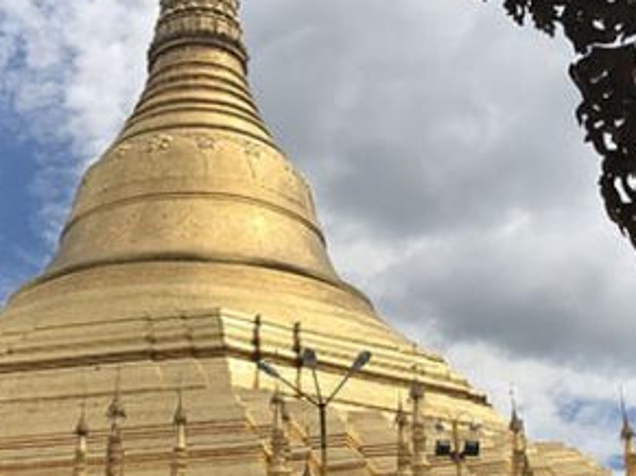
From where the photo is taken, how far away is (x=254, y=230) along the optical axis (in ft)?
105

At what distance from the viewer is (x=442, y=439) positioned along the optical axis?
25.9 m

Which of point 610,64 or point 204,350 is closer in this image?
point 610,64

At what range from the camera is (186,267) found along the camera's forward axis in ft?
101

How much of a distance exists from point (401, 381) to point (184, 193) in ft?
28.4

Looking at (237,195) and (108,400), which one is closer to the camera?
(108,400)

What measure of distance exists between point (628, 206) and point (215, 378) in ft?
77.0

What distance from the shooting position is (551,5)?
146 inches

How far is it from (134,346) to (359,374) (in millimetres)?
6130

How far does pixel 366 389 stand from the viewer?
2880 cm

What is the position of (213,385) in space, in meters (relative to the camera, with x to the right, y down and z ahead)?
(-2.60, 3.66, 26.07)

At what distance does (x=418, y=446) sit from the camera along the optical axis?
60.5ft

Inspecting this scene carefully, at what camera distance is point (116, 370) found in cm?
2693

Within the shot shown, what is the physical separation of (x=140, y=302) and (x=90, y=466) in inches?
257

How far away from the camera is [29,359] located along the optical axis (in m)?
28.2

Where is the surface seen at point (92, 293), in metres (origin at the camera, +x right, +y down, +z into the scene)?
(-6.55, 1.62, 30.44)

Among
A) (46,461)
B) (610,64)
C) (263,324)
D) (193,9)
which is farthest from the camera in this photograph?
(193,9)

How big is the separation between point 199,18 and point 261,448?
17.4 meters

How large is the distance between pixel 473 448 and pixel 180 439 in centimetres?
714

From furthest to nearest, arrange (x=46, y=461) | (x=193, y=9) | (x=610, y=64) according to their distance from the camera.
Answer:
(x=193, y=9)
(x=46, y=461)
(x=610, y=64)

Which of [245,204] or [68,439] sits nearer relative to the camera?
[68,439]

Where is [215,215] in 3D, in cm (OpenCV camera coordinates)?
(-309, -69, 3177)

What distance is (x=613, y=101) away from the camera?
3525mm
